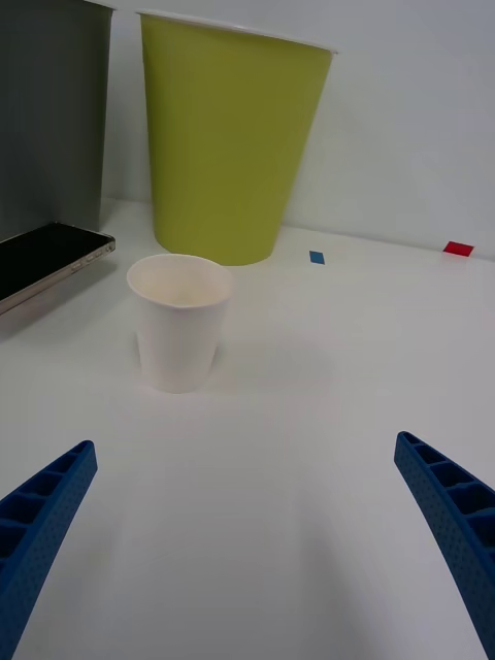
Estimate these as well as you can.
Prompt: Kindly provide the distance between the spot at (451, 233) and the spot at (289, 410). Report lengths in centimetres.
Response: About 48.0 cm.

Prompt: Kindly provide the distance between the spot at (382, 235) and the spot at (246, 137). Report lengths in centimetres.
Response: About 32.4 cm.

Prompt: Kindly provide the distance between the spot at (361, 172) and the spot at (242, 341). Report lengths in centimetres.
Response: About 36.2 cm.

Prompt: What's the z-distance of the spot at (382, 235) from the camera? Report lengths in centimetres.
Response: About 63.2 cm.

Prompt: Does the camera see the spot at (246, 137) at a greater distance than the spot at (361, 172)? Return a boolean.
Response: False

